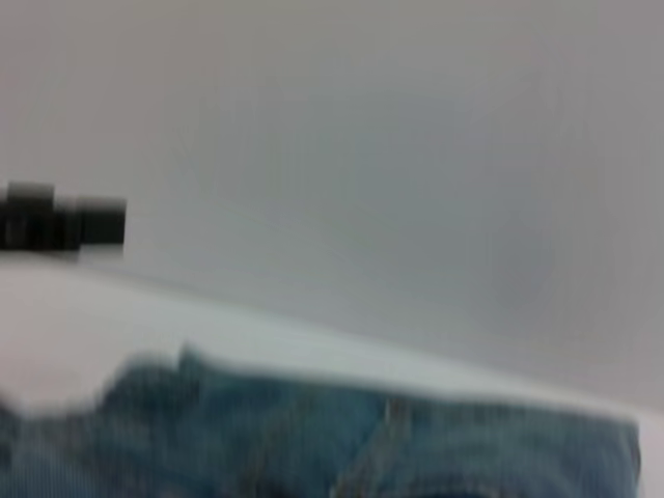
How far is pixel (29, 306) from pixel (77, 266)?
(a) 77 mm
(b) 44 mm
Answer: (a)
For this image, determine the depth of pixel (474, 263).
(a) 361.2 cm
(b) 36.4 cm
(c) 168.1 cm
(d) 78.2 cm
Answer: (b)
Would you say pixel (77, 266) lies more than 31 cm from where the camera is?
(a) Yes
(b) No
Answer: (a)
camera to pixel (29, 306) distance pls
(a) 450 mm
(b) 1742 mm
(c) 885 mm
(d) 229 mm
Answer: (a)
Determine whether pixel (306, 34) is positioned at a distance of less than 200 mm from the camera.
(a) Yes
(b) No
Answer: (b)
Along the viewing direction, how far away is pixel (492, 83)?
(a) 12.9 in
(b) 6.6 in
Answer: (a)
